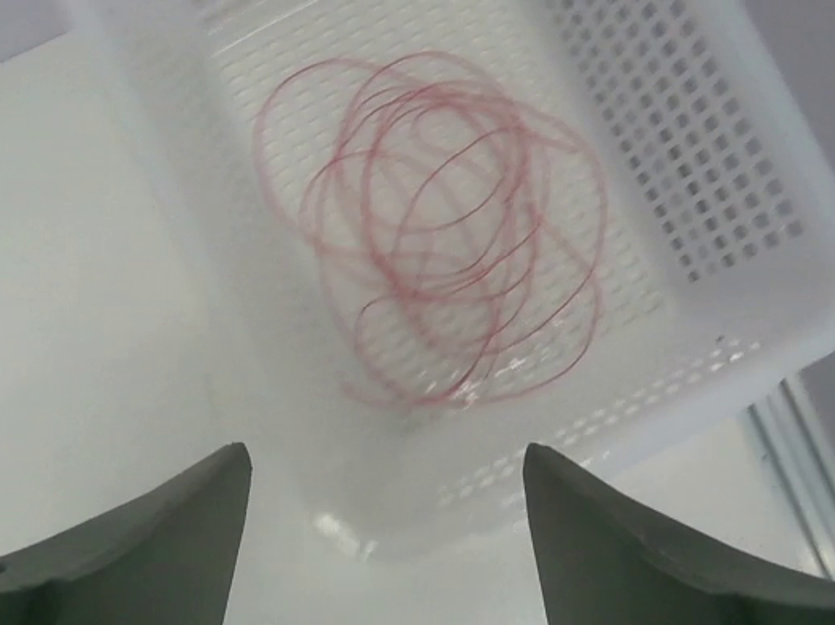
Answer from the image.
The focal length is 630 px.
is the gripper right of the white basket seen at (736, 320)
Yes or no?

No.

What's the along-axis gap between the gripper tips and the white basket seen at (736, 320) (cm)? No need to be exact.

15 cm.

